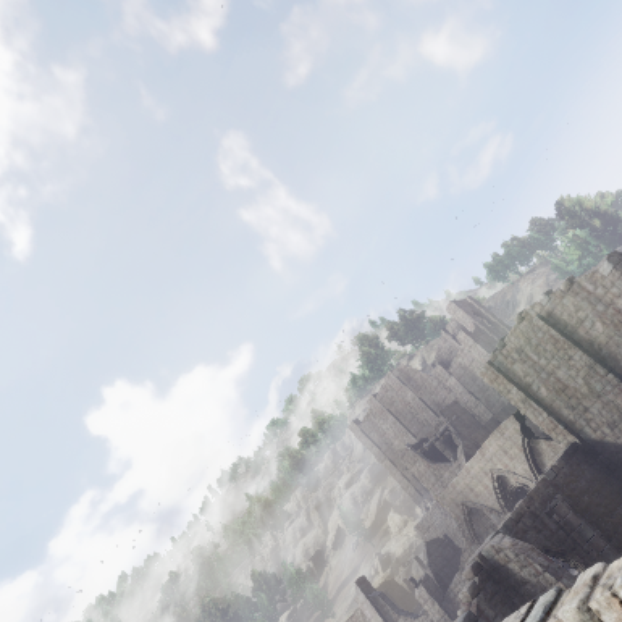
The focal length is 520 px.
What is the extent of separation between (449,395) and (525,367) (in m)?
29.6

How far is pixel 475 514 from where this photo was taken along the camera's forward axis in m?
38.2

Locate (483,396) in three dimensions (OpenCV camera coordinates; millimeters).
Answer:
(18630, 8626, 57283)

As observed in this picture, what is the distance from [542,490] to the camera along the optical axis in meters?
27.7

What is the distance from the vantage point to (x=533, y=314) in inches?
1140

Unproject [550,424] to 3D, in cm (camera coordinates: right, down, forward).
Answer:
(1378, 618, 3099)

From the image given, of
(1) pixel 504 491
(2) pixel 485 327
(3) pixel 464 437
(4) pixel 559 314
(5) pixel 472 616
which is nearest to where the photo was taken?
(5) pixel 472 616

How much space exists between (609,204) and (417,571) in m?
52.7

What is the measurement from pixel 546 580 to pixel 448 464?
28609 mm

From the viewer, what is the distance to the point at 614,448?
1141 inches

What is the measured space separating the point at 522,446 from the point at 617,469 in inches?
206

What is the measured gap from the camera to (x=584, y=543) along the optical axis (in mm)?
26093

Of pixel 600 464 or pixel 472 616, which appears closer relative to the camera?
pixel 472 616

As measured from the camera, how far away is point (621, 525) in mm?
27387

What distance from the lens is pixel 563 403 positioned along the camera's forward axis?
3011cm

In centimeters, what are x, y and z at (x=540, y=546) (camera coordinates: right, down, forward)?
(1067, 1062, 2579)

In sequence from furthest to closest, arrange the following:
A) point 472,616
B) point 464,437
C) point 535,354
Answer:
1. point 464,437
2. point 535,354
3. point 472,616

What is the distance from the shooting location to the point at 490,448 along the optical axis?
116 feet

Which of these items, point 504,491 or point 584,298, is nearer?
point 584,298

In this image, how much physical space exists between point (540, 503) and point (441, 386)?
109ft

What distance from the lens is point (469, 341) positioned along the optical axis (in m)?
56.7

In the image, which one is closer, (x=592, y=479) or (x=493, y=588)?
(x=493, y=588)

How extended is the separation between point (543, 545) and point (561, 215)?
52310 mm
